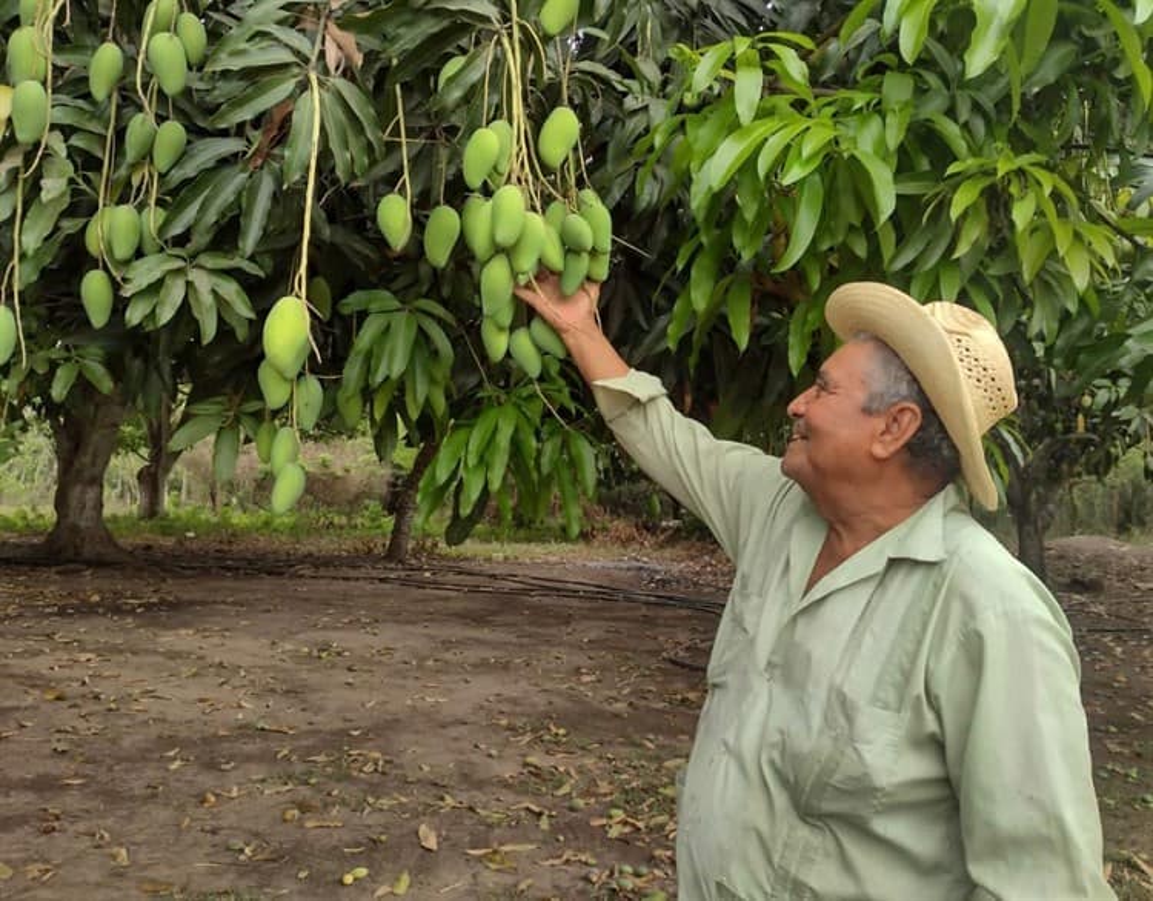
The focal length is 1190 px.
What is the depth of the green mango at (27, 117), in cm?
108.3
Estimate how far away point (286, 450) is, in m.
1.128
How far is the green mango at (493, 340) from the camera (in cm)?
116.8
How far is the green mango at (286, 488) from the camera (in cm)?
116.1
